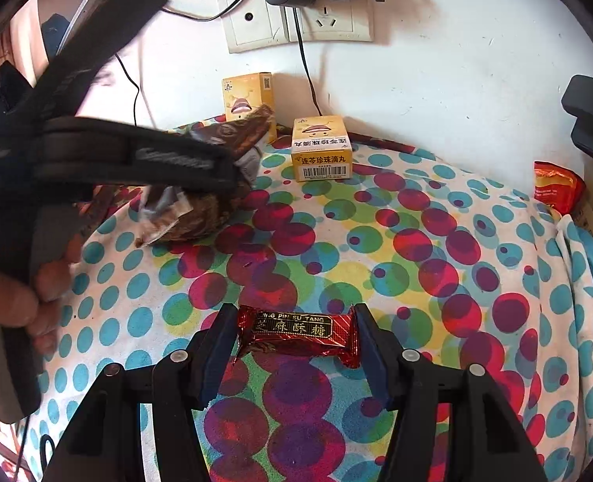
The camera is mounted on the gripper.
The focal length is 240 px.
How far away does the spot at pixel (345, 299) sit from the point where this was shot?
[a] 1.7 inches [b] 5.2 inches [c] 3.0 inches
[b] 5.2 inches
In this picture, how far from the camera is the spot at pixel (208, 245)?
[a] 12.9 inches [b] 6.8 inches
[b] 6.8 inches
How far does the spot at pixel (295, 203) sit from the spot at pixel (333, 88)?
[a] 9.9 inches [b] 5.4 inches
[b] 5.4 inches
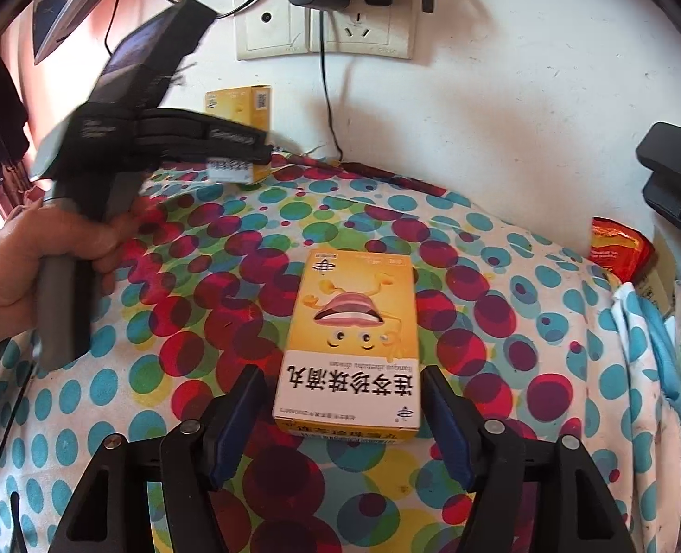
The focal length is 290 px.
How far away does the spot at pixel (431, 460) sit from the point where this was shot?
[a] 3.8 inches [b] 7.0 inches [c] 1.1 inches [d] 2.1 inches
[a] 3.8 inches
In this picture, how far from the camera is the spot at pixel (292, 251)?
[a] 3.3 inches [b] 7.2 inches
[b] 7.2 inches
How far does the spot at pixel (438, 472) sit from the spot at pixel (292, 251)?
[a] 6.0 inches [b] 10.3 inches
[a] 6.0 inches
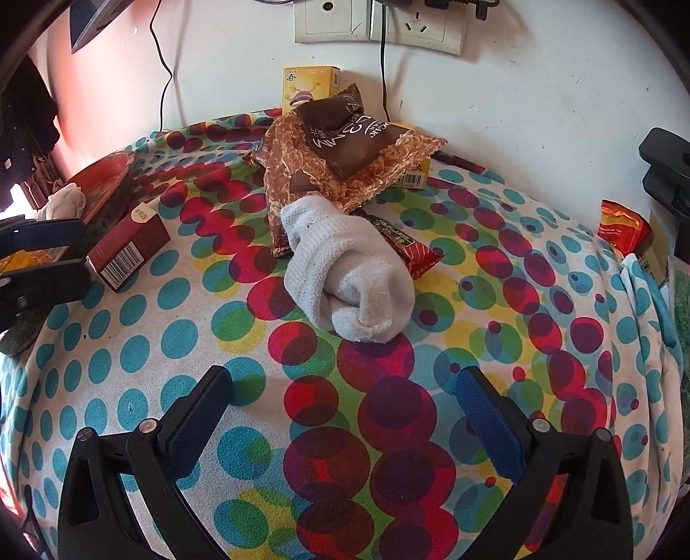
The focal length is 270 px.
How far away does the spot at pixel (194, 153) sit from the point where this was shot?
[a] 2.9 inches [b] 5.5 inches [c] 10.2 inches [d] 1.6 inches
[c] 10.2 inches
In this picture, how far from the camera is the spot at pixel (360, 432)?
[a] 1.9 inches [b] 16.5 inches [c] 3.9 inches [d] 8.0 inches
[c] 3.9 inches
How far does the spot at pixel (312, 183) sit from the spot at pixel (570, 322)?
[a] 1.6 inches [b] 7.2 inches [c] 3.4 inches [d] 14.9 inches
[b] 7.2 inches
